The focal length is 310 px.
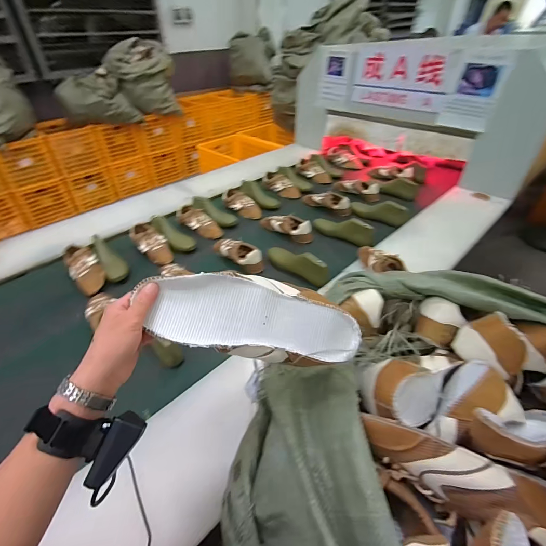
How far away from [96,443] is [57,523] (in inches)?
13.13

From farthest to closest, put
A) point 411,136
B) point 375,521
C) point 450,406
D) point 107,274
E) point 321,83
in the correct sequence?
point 321,83
point 411,136
point 107,274
point 450,406
point 375,521

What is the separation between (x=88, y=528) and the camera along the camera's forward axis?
1.582ft

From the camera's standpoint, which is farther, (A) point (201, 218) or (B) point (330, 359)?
(A) point (201, 218)

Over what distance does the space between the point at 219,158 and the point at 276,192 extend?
92.4 centimetres

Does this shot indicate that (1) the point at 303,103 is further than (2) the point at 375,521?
Yes

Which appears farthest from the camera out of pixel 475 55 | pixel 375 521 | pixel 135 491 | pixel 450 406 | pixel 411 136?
pixel 411 136

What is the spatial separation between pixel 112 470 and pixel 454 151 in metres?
1.723

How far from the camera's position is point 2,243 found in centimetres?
111.5

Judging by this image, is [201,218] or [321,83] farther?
[321,83]

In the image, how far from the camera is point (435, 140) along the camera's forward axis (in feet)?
4.989

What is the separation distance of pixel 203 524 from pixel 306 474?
0.950ft

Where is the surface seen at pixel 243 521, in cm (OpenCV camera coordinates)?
(-4.2, 35.0, 42.7)

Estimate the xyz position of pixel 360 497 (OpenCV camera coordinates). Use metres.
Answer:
(0.099, 0.257, 0.352)

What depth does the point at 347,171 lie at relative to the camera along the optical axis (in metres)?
1.793

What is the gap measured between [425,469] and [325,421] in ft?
0.416

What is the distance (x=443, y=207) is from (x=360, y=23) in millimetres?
1650

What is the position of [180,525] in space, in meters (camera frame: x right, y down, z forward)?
(-0.162, 0.435, 0.519)

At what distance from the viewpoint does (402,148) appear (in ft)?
5.513

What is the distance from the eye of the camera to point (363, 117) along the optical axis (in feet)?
5.751

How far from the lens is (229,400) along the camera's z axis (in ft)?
2.257

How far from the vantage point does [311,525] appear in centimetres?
36.1

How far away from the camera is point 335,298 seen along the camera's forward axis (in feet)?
1.955
